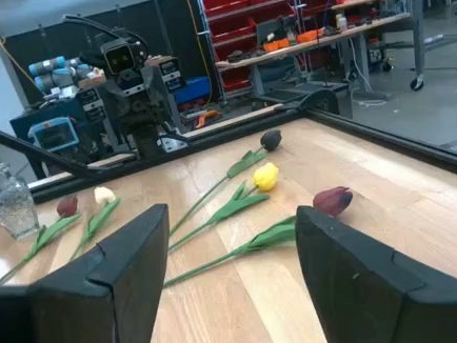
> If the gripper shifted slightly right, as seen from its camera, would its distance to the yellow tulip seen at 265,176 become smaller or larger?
smaller
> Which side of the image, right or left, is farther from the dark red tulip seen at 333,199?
left
